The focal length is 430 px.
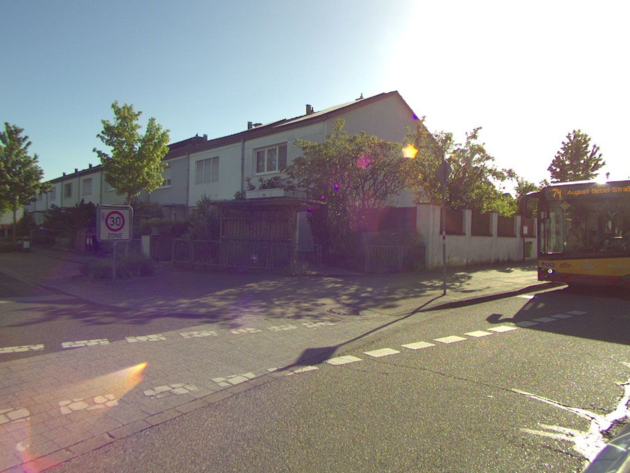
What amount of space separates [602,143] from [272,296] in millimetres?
42435

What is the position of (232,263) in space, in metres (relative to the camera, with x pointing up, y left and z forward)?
(-0.83, 2.72, 13.87)

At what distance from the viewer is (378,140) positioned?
1430cm

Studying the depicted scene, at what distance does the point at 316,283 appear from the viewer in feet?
37.6

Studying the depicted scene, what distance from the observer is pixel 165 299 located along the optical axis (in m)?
8.66

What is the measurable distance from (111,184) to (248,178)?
7496 millimetres

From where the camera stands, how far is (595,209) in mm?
11863

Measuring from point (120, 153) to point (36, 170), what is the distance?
17.7 meters

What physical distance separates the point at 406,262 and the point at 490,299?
14.5ft

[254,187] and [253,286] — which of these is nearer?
[253,286]

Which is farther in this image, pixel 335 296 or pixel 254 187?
pixel 254 187

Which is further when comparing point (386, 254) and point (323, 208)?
point (323, 208)

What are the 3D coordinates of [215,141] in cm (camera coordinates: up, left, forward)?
(603, 658, 2789)

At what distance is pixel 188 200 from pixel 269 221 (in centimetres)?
1505

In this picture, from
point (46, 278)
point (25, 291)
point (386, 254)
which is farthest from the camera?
point (386, 254)

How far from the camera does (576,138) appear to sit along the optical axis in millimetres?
40816

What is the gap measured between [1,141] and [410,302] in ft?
88.5

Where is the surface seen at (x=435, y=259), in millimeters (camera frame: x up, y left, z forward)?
(-785, -4212, 15620)

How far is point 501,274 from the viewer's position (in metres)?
14.5

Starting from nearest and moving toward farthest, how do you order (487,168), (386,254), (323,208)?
(386,254)
(323,208)
(487,168)

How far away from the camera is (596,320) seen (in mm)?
8227

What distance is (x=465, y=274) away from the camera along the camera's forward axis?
14307 millimetres

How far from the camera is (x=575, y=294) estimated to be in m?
11.8
